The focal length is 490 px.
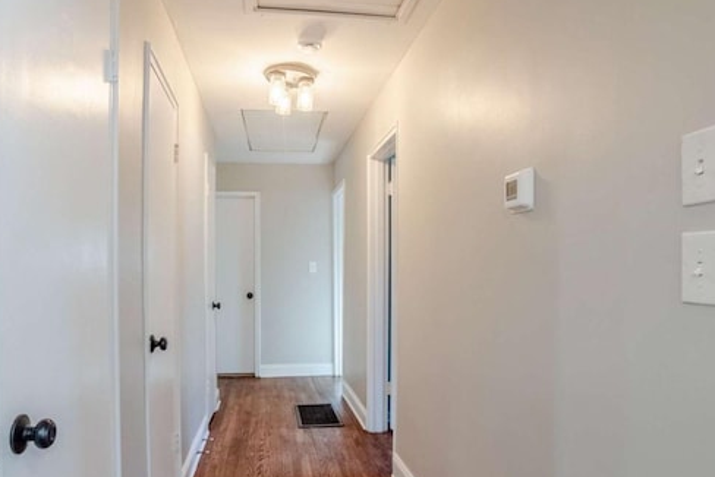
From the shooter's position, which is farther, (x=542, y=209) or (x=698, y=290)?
(x=542, y=209)

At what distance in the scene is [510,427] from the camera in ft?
4.88

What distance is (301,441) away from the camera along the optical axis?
128 inches

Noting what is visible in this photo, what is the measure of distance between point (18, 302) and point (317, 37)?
1.92 m

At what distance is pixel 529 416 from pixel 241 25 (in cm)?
201

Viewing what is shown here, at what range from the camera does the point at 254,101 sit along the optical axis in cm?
327

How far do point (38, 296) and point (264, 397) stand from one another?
3.67 meters

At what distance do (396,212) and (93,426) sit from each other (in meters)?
2.02

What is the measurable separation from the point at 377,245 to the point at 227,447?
1.68 meters

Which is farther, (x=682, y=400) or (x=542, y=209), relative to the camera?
(x=542, y=209)

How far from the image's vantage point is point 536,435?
1350 millimetres

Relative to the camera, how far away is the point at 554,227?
1.30 meters

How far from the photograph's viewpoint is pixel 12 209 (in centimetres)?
81

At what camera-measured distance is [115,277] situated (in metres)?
1.39

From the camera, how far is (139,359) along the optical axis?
1.69 metres

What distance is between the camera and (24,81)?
86cm

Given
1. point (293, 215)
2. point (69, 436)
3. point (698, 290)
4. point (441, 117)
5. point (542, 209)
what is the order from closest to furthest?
point (698, 290), point (69, 436), point (542, 209), point (441, 117), point (293, 215)

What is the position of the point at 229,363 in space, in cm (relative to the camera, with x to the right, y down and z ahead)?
(-138, 135, 513)

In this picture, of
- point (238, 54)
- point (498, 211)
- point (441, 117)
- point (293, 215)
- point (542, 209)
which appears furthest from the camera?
point (293, 215)

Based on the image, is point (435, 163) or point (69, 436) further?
point (435, 163)

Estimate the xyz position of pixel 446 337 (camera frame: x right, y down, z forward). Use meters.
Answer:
(0.36, 0.41, 2.04)

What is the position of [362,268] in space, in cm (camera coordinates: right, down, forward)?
(3, 23, 375)

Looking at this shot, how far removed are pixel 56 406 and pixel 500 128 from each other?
1.44 m
